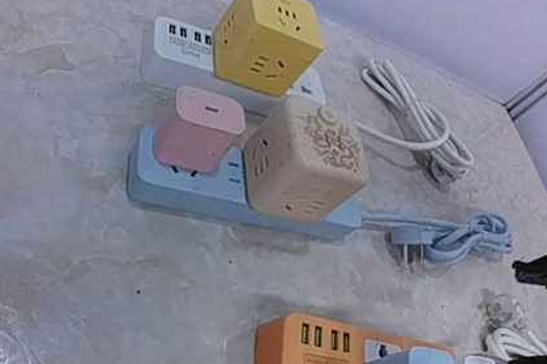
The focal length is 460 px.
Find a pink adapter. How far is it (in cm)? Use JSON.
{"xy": [203, 124], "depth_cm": 24.9}
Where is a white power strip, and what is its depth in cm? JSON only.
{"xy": [176, 50], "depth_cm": 33.1}
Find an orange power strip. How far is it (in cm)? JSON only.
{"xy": [310, 359], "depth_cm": 25.1}
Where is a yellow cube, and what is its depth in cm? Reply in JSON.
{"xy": [266, 37], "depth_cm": 30.3}
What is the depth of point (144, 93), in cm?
33.4
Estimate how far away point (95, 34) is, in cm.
34.1
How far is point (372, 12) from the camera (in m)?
0.592
